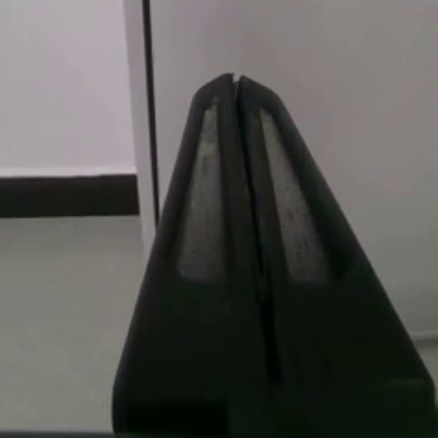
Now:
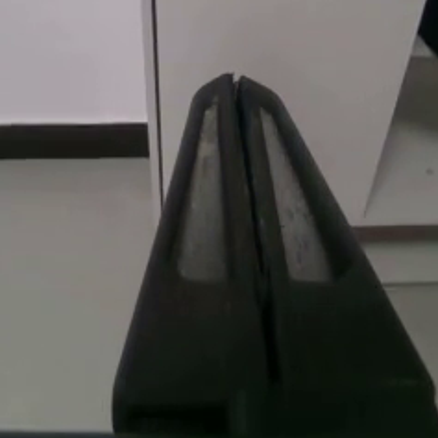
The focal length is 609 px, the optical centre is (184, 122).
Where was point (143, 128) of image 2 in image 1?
[132, 179]
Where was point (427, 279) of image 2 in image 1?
out of view
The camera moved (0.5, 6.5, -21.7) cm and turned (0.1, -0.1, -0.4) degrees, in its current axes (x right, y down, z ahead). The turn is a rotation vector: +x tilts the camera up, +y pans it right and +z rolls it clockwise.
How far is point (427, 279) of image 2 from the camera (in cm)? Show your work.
Same point in image 1: out of view, so can't triangulate
Estimated depth: about 82.3 cm
